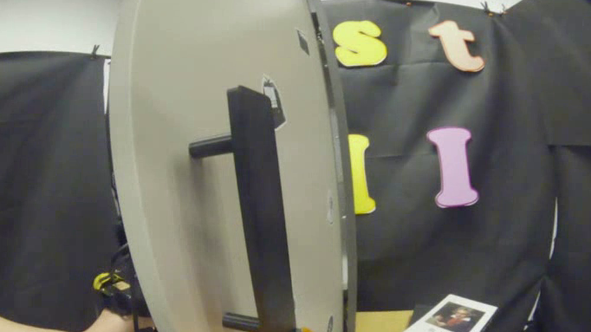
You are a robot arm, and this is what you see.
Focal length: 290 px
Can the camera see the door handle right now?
yes
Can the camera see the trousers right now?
no
